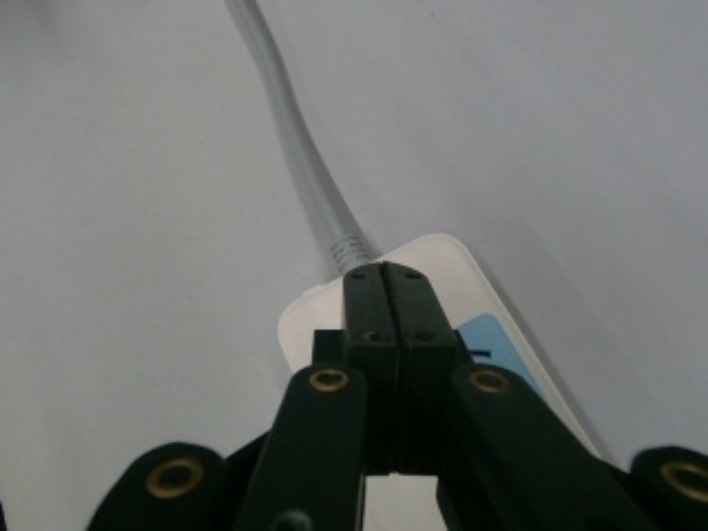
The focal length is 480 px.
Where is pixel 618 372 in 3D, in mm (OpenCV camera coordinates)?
(91, 37, 169)

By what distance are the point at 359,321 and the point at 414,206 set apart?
0.12 meters

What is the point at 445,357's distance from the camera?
76 mm

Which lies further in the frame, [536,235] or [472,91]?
[472,91]

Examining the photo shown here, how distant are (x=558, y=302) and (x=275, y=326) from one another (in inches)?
4.20

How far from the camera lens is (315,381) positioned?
70 millimetres

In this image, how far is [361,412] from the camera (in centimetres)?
6.3

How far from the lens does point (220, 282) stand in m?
0.20

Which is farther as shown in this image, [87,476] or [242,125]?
[242,125]

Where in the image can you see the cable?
(299, 167)

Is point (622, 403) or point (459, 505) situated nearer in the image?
point (459, 505)

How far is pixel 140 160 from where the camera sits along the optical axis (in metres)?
0.22

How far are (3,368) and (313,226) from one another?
0.15 m

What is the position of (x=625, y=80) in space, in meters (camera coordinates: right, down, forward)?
(0.113, -0.077, 0.205)

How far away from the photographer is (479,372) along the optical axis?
0.07m

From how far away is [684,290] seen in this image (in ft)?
0.57

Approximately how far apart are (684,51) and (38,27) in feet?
1.06

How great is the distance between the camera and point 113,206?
21.6 centimetres
